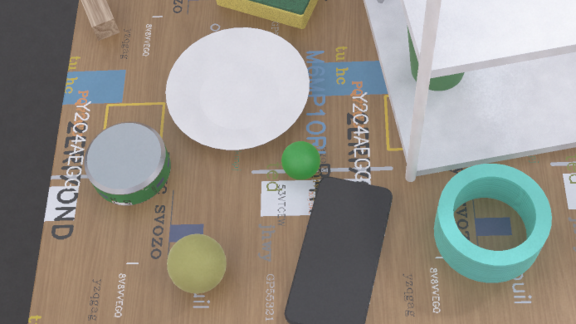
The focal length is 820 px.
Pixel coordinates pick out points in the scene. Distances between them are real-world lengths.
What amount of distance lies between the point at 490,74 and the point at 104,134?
0.414 meters

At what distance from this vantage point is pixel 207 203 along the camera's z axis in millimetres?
845

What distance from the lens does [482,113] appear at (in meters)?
0.856

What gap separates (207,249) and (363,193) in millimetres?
172

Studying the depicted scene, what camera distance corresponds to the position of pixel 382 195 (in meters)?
0.825

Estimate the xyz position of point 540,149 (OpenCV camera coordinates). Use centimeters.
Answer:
(25.8, -1.2, 83.6)

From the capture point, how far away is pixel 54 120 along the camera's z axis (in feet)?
5.645

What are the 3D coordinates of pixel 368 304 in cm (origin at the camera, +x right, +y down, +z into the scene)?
(7.6, 13.5, 77.5)

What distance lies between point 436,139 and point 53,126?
108.2cm

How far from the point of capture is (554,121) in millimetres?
846

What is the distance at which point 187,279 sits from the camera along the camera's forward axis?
0.760 metres

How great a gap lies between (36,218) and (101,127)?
792 millimetres

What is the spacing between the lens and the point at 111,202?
33.33 inches

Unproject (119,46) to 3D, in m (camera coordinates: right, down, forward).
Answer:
(-0.196, -0.133, 0.946)

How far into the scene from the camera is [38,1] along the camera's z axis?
1.873 metres

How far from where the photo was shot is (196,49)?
91.3cm
